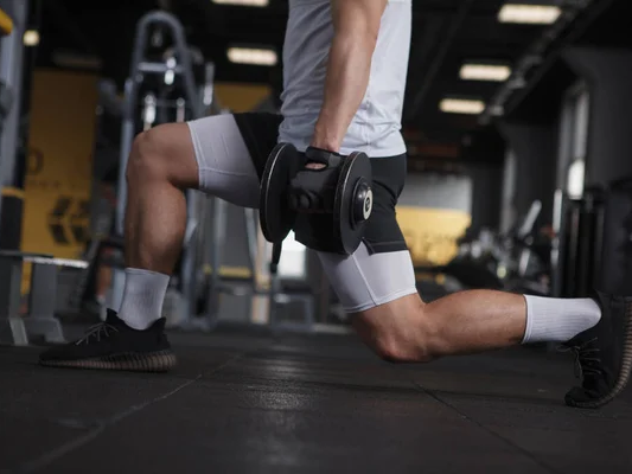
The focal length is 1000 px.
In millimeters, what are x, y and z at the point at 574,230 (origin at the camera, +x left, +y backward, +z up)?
(-1788, -6877, 45)

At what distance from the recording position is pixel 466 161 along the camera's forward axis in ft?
73.4

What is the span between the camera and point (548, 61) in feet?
41.9

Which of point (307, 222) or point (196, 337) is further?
point (196, 337)

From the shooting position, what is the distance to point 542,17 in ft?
36.1

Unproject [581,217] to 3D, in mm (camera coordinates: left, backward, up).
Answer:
(-1824, -6826, 134)

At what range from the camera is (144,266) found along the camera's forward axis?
230 centimetres

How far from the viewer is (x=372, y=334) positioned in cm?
221

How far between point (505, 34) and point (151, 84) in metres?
6.88

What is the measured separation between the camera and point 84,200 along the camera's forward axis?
12288mm

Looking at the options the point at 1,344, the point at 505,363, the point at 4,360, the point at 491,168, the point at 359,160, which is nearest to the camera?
the point at 359,160

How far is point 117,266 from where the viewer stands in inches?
226

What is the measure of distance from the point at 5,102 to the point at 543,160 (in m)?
13.4

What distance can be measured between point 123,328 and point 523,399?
3.18 ft

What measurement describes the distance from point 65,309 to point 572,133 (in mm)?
9683

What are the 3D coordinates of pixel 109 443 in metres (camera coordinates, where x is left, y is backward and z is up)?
(0.26, -1.26, -0.26)

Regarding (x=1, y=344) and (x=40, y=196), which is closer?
(x=1, y=344)

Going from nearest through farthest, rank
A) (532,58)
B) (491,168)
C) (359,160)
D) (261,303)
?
(359,160), (261,303), (532,58), (491,168)

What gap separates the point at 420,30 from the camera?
11741 millimetres

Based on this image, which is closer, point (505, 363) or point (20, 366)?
point (20, 366)

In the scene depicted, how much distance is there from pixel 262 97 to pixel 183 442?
34.4 ft

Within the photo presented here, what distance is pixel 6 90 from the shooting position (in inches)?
157

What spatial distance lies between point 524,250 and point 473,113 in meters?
6.97
